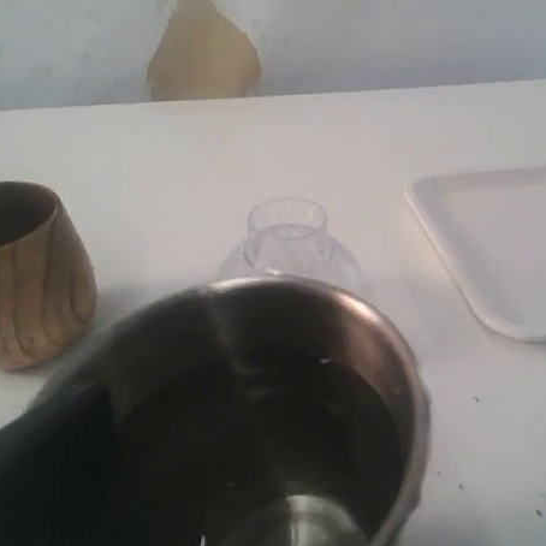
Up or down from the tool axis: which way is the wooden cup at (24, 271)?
down
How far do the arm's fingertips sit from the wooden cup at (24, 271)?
206 mm
